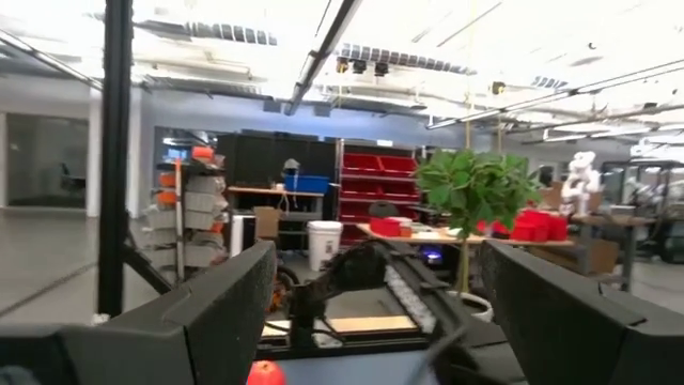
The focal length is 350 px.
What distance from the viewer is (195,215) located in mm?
2524

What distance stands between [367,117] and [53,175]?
14.841 ft

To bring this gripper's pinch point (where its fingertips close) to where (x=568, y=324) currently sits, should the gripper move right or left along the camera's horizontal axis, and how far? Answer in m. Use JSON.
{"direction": "right", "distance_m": 0.035}

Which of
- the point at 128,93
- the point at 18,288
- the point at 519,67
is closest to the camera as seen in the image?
the point at 128,93

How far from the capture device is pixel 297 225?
424.3 centimetres

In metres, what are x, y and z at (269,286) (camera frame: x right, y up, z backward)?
(-0.021, -0.026, -0.098)

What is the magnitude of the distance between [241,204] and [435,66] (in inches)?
113.83

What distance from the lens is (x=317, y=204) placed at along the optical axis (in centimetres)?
429.2

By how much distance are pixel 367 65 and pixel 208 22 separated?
2.093 m

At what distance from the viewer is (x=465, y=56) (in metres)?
4.178

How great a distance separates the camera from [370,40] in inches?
155.33

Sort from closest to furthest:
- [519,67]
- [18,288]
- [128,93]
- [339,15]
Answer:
[128,93]
[339,15]
[18,288]
[519,67]

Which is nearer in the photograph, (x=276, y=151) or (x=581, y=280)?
(x=581, y=280)

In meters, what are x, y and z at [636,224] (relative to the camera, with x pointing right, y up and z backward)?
(2.671, -0.270, -3.116)

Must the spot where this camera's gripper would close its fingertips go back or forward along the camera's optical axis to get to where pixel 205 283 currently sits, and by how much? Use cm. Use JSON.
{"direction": "back", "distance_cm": 3.6}

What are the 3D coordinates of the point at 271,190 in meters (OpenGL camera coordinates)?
(-0.853, 0.041, -4.136)

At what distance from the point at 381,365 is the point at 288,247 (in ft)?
11.866

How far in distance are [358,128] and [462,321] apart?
198.50 inches

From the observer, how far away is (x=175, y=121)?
4932 millimetres

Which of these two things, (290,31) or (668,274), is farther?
(668,274)

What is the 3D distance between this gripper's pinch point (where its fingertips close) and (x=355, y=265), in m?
0.353

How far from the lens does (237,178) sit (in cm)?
434.8

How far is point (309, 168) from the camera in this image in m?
4.527

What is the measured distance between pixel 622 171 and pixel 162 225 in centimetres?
601.2

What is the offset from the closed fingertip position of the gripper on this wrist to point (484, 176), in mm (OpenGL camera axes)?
(253, 51, -534)

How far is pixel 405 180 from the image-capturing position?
15.094 feet
